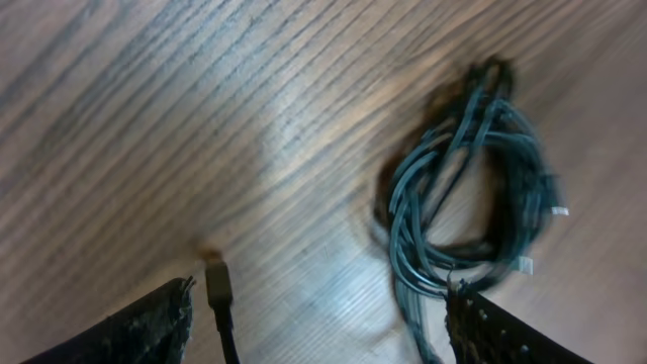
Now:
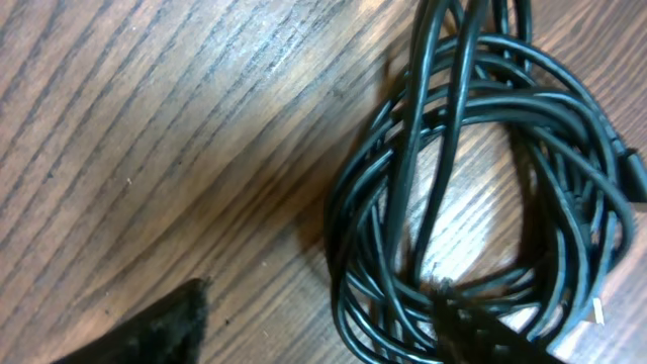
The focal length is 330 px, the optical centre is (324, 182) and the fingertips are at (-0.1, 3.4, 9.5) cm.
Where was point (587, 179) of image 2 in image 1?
[531, 188]
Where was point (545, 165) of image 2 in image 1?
[510, 176]
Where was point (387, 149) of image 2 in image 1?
[434, 151]
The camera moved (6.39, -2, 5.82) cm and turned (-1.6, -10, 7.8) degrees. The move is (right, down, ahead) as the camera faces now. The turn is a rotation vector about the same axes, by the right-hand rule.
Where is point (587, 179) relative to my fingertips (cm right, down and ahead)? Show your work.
In image 1: (531, 188)
Lens distortion: small
Corrected for the turn = (531, 188) rotated by (1.6, 10, -7.8) degrees = (620, 143)
Disparity in y = 143 − 179 = -36 px
Pixels from centre = 143 − 182 = -39 px
Depth = (focal length × move down − pixels from centre × move ahead) / disparity = (330 × (-2) − (-39) × 5.82) / (-36) = (-660 − (-226.98)) / (-36) = -433.02 / (-36) = 12.0 cm
Right of the camera = (x − centre x) × depth / focal length = (587 − 324) × 12.0 / 330 = 9.6 cm
Down from the camera = (y − centre y) × depth / focal length = (179 − 182) × 12.0 / 330 = -0.1 cm
From the fingertips = (right, down, depth) − fingertips = (9.6, -0.1, 12.0) − (-0.1, 3.4, 9.5) = (9.7, -3.5, 2.5) cm
Is that point where the fingertips would close? no
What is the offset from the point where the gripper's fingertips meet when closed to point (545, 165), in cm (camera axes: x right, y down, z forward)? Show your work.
In image 1: (510, 176)
Lens distortion: small
Corrected for the turn = (510, 176) rotated by (1.6, 10, -7.8) degrees = (592, 133)
Disparity in x = 592 − 545 = 47 px
Pixels from centre = 592 − 324 = 268 px
Depth = (focal length × move right − pixels from centre × move ahead) / disparity = (330 × 6.39 − 268 × 5.82) / 47 = (2108.7 − 1559.76) / 47 = 548.94 / 47 = 11.7 cm
Right of the camera = (x − centre x) × depth / focal length = (545 − 324) × 11.7 / 330 = 7.8 cm
Down from the camera = (y − centre y) × depth / focal length = (165 − 182) × 11.7 / 330 = -0.6 cm
From the fingertips = (right, down, depth) − fingertips = (7.8, -0.6, 11.7) − (-0.1, 3.4, 9.5) = (7.9, -4.0, 2.2) cm
Is that point where the fingertips would close? no
